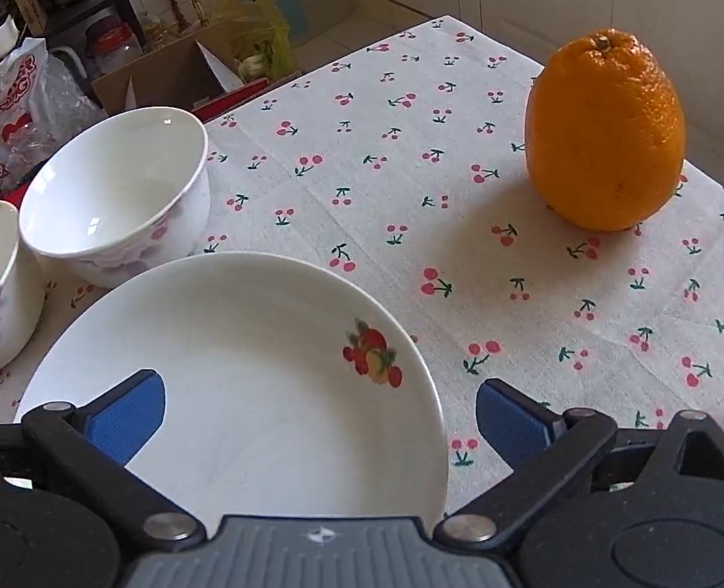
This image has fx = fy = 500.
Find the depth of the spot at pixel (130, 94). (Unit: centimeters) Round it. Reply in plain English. Approximately 85 cm.
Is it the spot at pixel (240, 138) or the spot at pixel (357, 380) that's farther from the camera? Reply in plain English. The spot at pixel (240, 138) is further away.
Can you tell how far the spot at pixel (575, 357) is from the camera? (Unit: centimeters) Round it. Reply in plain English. 20 cm, roughly.
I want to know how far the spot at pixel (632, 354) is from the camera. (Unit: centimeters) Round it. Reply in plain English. The spot at pixel (632, 354) sits about 19 cm away.
